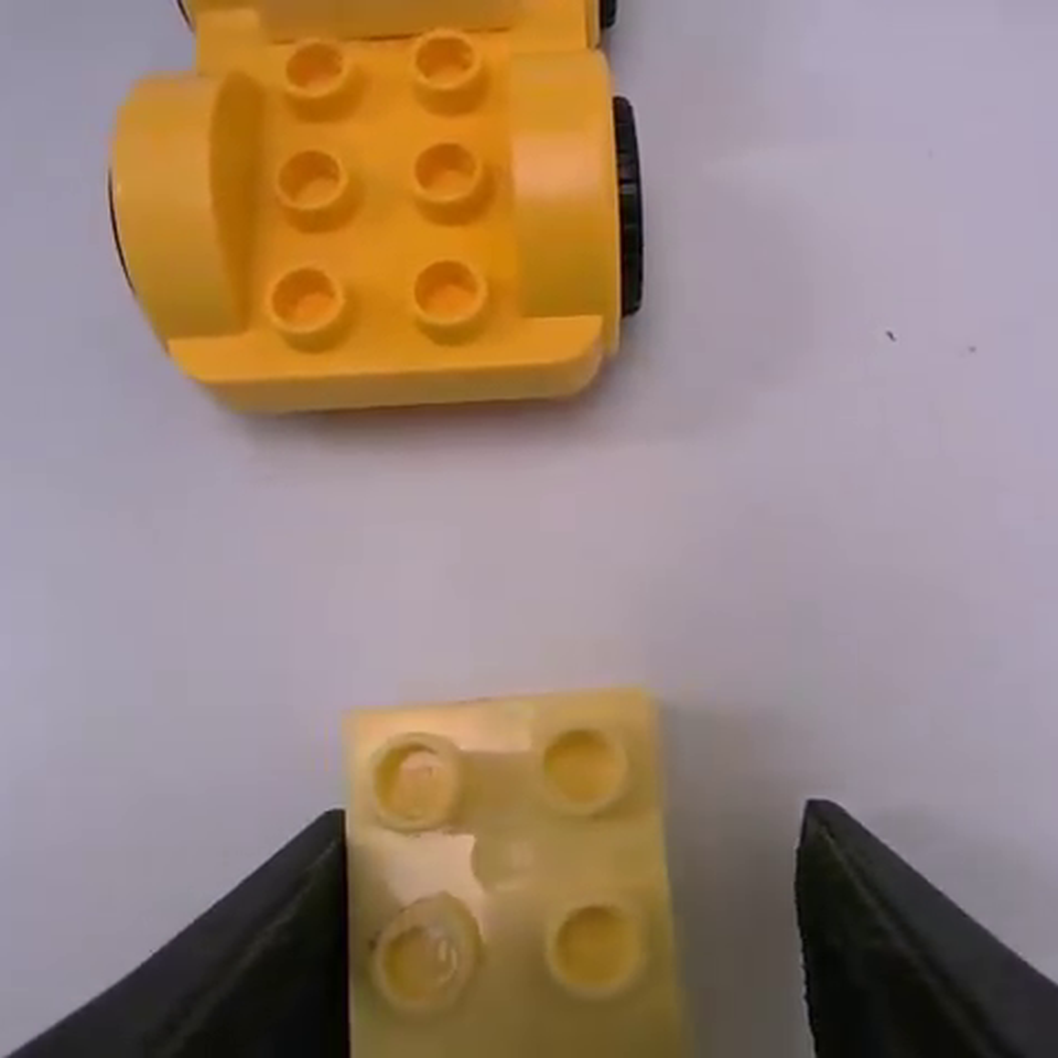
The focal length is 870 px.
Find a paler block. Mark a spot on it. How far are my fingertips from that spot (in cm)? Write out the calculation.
Where the fingertips would meet: at (584, 856), depth: about 9.5 cm
Paler block: at (503, 825), depth: about 8.5 cm
Ahead = object depth - fingertip depth = 8.5 - 9.5 = -1.0 cm
Right of the fingertips: about -0.8 cm
Down from the fingertips: about -0.7 cm
Distance = sqrt(ahead^2 + right^2 + down^2) = sqrt((-1.0)^2 + (-0.8)^2 + (-0.7)^2) = 1.5 cm
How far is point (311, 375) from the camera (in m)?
0.099
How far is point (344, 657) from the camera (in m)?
0.110
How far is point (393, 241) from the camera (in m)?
0.102
